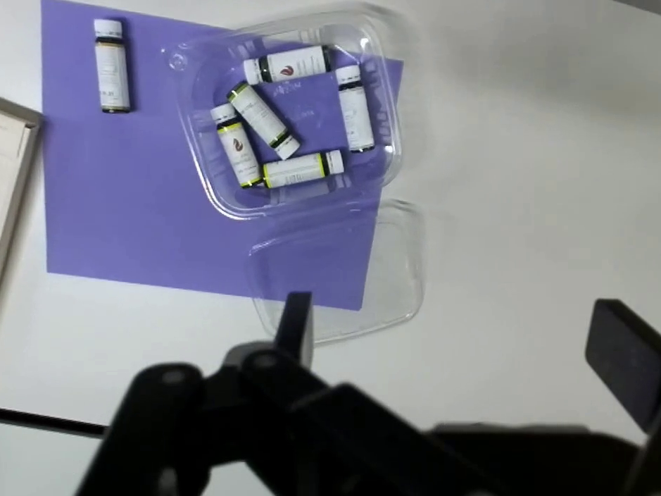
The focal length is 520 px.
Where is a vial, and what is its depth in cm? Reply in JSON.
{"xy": [246, 101], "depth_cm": 47.6}
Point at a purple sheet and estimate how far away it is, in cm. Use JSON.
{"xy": [139, 231], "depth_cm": 52.0}
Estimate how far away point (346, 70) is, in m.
0.481
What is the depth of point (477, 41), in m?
0.498
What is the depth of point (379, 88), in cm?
50.1
